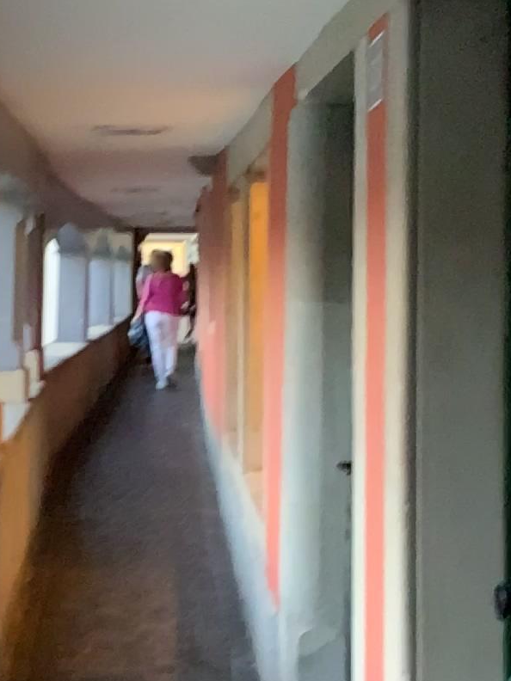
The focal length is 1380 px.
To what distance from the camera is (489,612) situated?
2473 mm

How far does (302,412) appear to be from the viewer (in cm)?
433

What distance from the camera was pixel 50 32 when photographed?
11.8 feet

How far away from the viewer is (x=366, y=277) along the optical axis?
408 cm

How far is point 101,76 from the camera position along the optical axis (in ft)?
14.5

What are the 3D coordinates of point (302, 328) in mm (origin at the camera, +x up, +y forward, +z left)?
(37, 4338, -143)

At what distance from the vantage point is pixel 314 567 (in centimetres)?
426

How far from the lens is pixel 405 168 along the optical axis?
246 centimetres

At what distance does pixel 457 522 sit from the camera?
2.47m

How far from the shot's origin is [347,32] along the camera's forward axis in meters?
3.47
